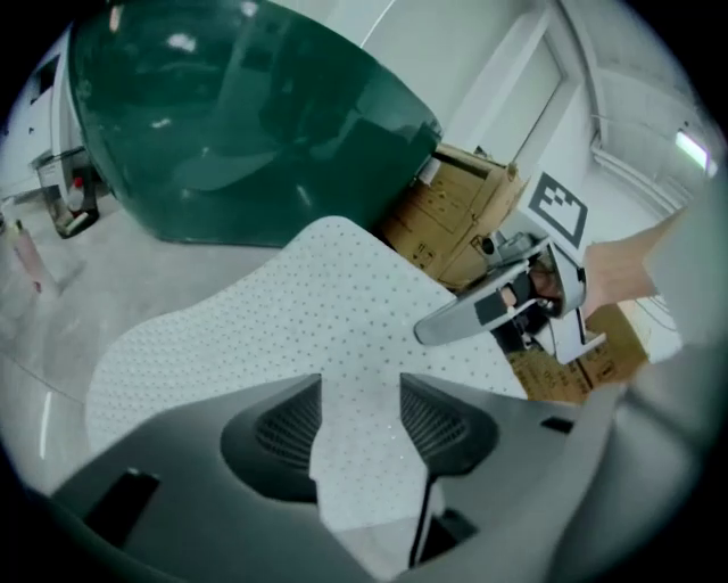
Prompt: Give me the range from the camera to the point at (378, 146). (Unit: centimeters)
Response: about 34.6 centimetres

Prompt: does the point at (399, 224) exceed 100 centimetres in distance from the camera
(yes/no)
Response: no

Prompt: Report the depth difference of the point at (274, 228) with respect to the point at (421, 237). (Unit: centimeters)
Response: about -17.1 centimetres

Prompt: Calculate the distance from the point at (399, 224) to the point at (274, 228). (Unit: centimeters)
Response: about 49.3 centimetres

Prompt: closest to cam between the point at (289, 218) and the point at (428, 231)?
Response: the point at (289, 218)

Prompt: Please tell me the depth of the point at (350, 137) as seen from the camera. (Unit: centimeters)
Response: about 30.5 centimetres

